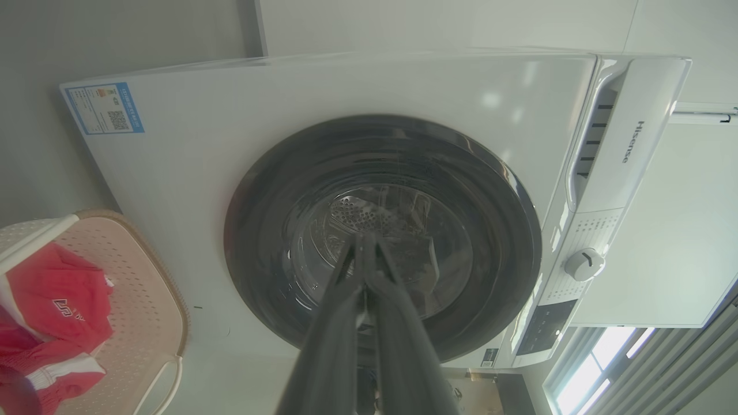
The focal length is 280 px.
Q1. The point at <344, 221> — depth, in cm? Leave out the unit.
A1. 46.3

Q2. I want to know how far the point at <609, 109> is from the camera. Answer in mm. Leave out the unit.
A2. 332

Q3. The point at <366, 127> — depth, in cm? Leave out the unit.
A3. 32.3

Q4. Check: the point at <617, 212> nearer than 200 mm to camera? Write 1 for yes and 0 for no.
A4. 0

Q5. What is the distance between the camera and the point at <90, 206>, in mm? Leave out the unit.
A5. 436

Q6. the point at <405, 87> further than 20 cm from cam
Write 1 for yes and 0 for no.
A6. 1

